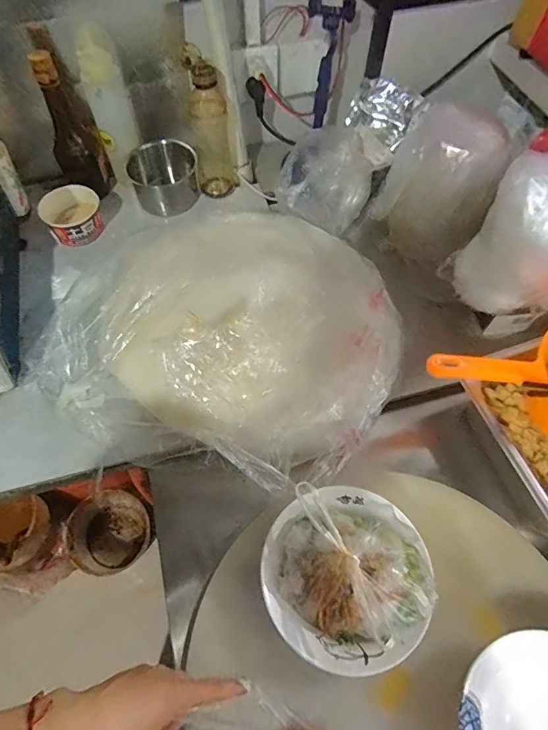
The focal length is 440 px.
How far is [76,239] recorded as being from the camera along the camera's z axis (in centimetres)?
78.3

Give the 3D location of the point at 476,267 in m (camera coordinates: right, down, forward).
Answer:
(0.276, -0.133, 0.616)

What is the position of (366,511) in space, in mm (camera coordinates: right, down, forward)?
(111, 177, 539)

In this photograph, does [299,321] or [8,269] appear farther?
[8,269]

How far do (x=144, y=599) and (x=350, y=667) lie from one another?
107.6 centimetres

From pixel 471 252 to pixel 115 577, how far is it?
1.31 m

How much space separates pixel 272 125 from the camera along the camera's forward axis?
3.007 ft

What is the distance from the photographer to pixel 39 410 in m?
0.63

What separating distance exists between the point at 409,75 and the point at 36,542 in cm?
131.5

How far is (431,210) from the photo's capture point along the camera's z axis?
694 millimetres

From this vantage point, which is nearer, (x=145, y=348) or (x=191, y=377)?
(x=191, y=377)

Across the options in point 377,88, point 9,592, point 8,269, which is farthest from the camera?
point 9,592

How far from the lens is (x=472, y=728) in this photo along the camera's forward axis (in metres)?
0.44

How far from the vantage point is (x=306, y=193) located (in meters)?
0.70

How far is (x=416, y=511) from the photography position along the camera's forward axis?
627mm

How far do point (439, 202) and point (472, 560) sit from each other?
515 millimetres

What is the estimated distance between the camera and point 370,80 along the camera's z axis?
2.514 feet

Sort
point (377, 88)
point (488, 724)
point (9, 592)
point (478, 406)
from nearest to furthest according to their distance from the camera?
point (488, 724)
point (478, 406)
point (377, 88)
point (9, 592)

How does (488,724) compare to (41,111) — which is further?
(41,111)

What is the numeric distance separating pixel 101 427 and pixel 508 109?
90.5cm

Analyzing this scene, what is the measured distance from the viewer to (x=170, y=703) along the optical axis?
39.6 cm

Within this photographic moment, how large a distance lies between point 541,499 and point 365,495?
0.20 meters

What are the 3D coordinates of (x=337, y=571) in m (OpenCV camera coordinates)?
(0.066, 0.215, 0.464)
